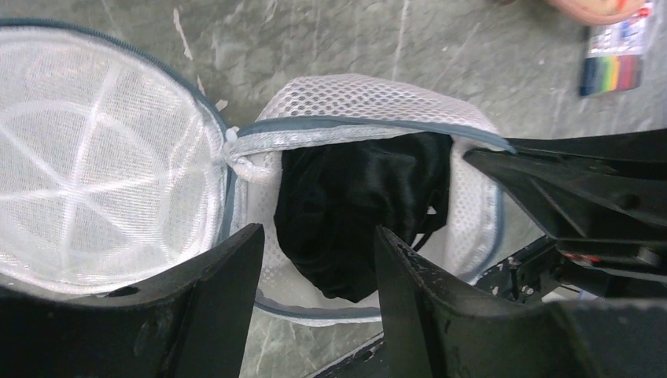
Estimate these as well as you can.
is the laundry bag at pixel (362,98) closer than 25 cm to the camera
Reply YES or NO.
YES
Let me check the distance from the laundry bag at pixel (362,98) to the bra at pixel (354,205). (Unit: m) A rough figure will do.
0.07 m
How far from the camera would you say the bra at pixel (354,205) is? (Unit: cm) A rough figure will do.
21 cm
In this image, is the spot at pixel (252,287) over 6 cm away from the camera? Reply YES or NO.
YES
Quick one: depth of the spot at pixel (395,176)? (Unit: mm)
210 mm
